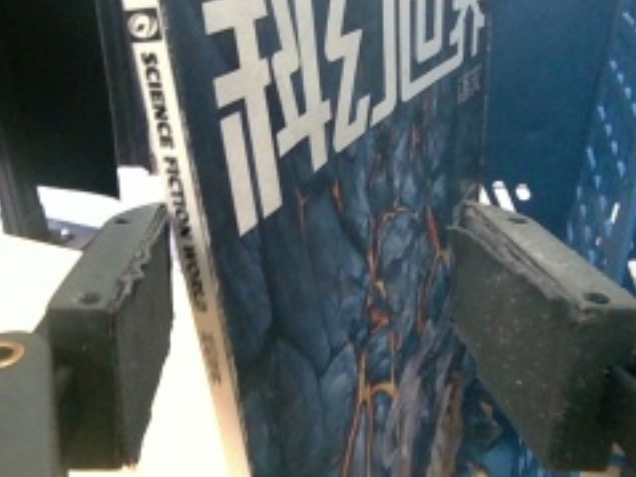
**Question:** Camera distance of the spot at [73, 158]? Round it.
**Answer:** Roughly 143 cm

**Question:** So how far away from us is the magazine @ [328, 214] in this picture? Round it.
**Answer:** Roughly 14 cm

